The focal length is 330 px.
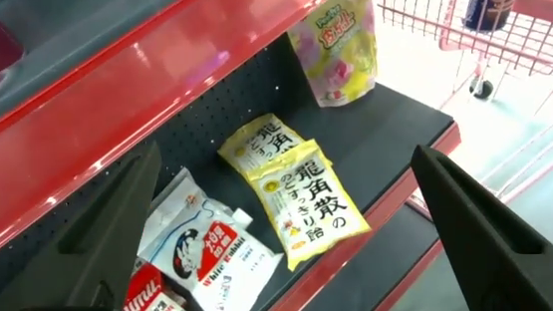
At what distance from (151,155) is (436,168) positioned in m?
0.100

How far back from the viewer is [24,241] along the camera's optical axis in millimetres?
480

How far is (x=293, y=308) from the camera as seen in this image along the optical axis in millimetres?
476

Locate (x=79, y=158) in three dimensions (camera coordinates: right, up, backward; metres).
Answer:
(-0.088, -0.002, -0.142)

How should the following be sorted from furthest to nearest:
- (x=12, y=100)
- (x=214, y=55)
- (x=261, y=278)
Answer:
(x=261, y=278) > (x=214, y=55) > (x=12, y=100)

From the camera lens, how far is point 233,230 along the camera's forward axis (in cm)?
49.7

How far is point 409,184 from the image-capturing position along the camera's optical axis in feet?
1.805

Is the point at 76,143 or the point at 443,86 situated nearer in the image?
the point at 76,143

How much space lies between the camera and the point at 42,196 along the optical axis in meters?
0.137

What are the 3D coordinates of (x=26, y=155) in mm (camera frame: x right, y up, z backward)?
(-104, 0, -132)

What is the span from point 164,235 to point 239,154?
200 mm

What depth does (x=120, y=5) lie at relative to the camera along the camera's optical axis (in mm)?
146

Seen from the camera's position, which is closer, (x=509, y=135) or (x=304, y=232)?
(x=304, y=232)

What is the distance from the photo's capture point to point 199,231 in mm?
500

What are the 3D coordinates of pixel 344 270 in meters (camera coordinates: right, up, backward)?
(0.174, -0.298, -0.842)

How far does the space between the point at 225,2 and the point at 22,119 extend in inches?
4.05

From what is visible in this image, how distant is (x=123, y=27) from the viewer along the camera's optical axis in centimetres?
14.3

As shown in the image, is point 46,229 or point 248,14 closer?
point 248,14

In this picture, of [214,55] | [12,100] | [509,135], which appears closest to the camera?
[12,100]

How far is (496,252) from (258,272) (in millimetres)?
425

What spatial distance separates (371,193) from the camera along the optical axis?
1.742 ft

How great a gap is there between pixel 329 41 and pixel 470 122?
2.680 ft

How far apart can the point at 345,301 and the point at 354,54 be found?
1.902 feet
